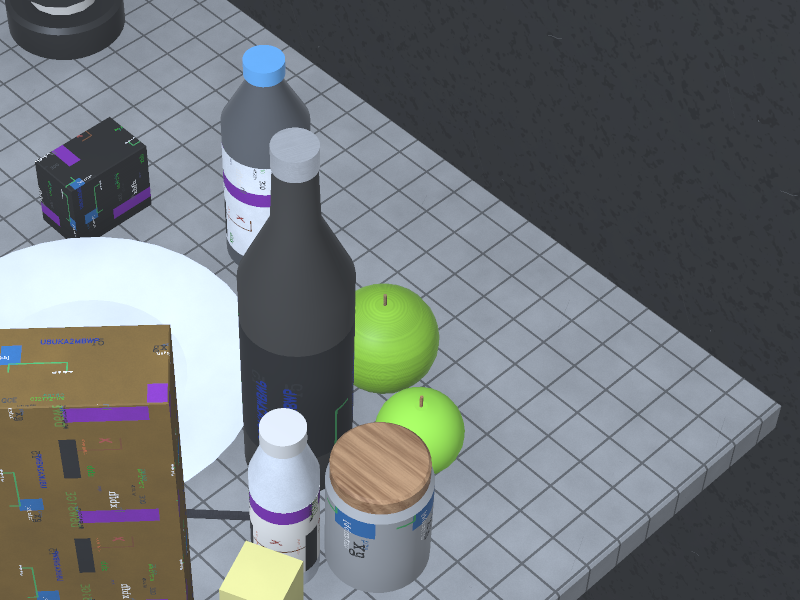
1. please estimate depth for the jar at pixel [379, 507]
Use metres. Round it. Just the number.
1.3
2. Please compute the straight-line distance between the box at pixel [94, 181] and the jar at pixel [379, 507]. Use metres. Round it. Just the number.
0.4
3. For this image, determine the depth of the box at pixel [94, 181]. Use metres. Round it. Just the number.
1.5
